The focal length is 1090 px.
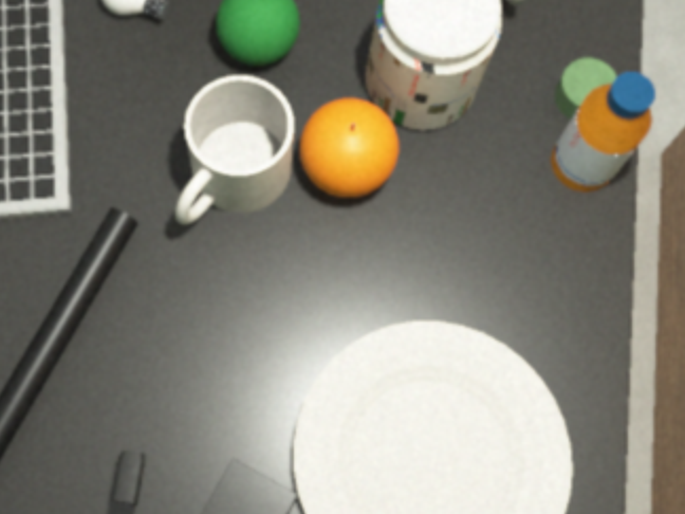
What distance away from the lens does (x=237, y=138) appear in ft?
2.843

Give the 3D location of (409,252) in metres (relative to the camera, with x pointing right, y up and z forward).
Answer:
(0.051, 0.003, 0.852)

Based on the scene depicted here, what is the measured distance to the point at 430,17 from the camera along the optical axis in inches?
30.49

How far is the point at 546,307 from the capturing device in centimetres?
84.6

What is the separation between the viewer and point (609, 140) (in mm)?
788

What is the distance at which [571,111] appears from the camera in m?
0.883

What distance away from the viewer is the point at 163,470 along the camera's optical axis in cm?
79.0

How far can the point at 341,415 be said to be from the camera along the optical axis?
80.1 centimetres

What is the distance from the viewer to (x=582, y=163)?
83.2 cm

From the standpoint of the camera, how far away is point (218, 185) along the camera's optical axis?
80.3cm

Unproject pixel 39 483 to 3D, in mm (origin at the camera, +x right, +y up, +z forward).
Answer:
(-219, -163, 781)
